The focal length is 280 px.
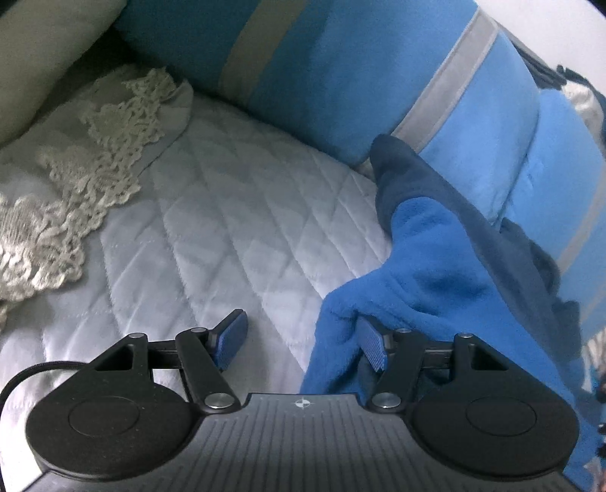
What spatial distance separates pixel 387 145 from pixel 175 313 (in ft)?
0.771

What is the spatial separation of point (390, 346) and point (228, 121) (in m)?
0.271

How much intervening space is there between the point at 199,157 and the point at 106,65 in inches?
7.74

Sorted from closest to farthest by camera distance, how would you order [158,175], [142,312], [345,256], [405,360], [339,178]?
[405,360] → [142,312] → [158,175] → [345,256] → [339,178]

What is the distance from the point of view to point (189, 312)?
0.458ft

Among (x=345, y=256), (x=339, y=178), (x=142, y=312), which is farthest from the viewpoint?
(x=339, y=178)

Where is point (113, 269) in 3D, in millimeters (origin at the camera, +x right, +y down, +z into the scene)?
(-105, 9, 130)

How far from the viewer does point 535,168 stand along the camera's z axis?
0.969 feet

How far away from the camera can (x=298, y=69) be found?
0.241 meters

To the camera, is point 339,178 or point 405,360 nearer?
point 405,360

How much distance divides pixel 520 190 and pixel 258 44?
0.399 meters

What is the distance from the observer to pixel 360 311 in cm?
14.3

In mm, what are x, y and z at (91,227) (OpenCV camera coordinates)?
(-127, -15, 133)

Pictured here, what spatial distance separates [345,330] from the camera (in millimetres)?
143

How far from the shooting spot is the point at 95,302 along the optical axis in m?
0.114

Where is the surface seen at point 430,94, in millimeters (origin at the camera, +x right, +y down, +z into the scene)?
(140, -174, 246)

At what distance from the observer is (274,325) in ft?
0.527

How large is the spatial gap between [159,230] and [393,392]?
158mm

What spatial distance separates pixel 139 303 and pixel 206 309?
0.038 m

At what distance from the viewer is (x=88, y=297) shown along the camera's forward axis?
11.3 cm

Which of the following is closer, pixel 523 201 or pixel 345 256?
pixel 345 256

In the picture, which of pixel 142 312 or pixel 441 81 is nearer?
pixel 142 312

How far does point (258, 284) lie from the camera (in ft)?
0.570
